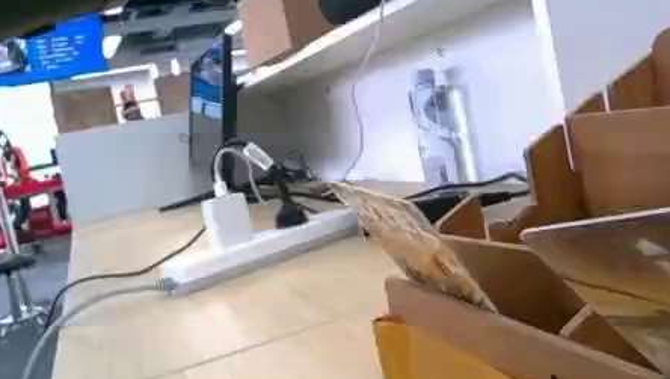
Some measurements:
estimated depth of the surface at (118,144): 157.8 centimetres
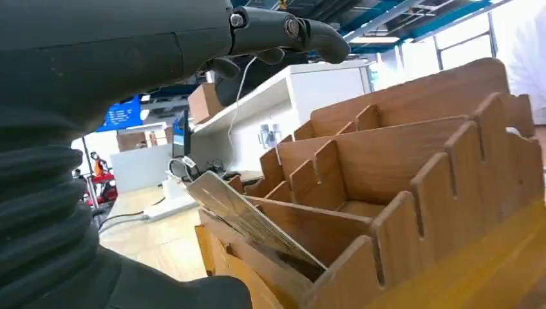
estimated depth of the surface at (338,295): 9.4 centimetres
